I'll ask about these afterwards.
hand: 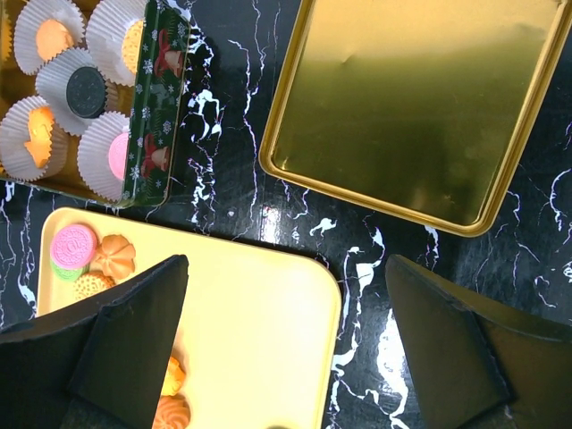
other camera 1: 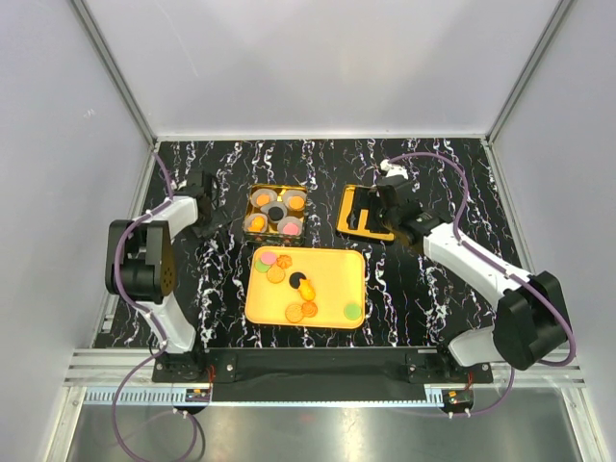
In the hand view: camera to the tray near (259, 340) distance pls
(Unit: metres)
0.297 meters

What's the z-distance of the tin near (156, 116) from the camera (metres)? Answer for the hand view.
0.283 meters

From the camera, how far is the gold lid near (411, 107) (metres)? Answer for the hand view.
0.252 meters

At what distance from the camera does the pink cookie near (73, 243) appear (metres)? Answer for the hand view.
0.336 meters

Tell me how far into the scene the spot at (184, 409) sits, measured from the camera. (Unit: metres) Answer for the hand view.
0.318 meters

